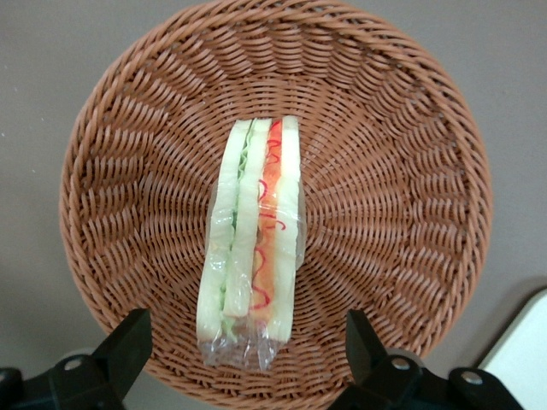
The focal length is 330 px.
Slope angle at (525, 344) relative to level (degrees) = 4
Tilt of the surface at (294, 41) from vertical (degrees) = 29
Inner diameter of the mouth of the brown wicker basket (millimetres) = 269
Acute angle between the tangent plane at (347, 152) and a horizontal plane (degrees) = 2
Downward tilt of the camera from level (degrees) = 80
